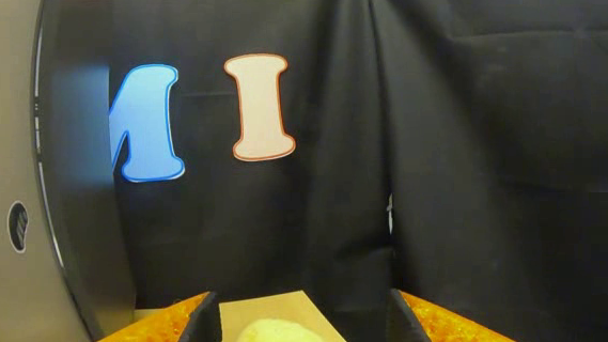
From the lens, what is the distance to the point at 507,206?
28.88 inches

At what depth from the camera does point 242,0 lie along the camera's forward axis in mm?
810

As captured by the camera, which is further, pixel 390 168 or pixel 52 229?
pixel 390 168

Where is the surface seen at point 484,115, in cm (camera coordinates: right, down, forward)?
(45.0, -15.1, 74.6)

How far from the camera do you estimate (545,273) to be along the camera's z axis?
66.2 centimetres

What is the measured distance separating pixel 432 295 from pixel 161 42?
1.075 metres

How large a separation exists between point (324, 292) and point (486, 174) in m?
0.583

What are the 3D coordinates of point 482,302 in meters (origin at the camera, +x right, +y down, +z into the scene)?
(0.490, 0.419, 0.777)

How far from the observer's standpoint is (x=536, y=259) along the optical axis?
0.680m

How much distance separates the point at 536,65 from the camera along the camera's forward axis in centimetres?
62.3

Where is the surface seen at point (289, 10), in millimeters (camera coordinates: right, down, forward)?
(-43, -519, 863)

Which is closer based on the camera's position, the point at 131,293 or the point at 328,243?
the point at 131,293

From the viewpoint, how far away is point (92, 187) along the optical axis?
0.418 meters

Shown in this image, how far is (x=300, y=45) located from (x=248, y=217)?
54.4 centimetres

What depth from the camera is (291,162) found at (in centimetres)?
87.9

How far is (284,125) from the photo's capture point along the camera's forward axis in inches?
34.21

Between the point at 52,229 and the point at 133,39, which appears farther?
the point at 133,39

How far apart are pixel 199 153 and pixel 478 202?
2.346 ft

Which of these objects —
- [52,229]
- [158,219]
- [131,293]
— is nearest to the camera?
[52,229]

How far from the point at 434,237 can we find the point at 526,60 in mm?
577

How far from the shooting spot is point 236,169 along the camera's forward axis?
82.9 centimetres

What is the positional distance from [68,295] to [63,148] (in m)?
0.187

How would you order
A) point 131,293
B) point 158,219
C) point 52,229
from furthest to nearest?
point 158,219, point 131,293, point 52,229
